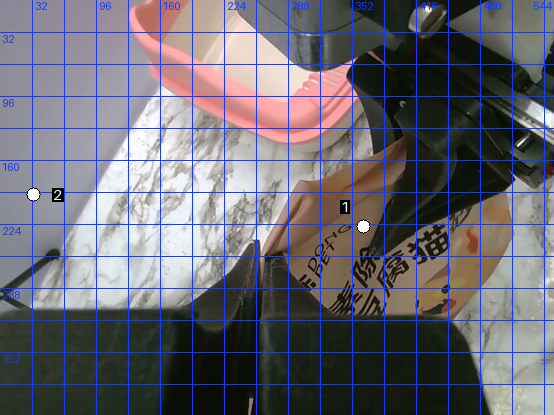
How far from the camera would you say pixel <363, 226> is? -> roughly 179mm
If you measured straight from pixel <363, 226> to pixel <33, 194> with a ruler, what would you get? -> roughly 572mm
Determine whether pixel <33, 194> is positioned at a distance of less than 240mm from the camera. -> nope
